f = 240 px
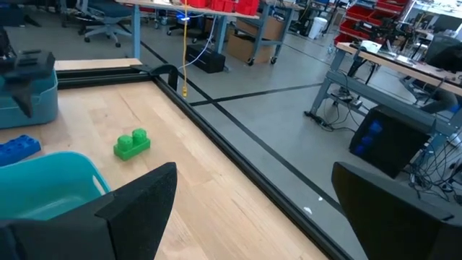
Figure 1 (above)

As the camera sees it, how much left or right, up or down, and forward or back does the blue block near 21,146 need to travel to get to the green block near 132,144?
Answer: Right by 15.9 centimeters, then up by 0.0 centimeters, then forward by 5.6 centimeters.
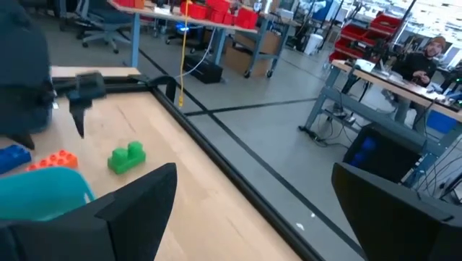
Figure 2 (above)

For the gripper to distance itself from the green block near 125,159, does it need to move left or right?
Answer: Right.
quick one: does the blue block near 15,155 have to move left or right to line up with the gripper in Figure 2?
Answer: Right.
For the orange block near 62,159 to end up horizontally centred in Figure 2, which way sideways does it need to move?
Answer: Right.
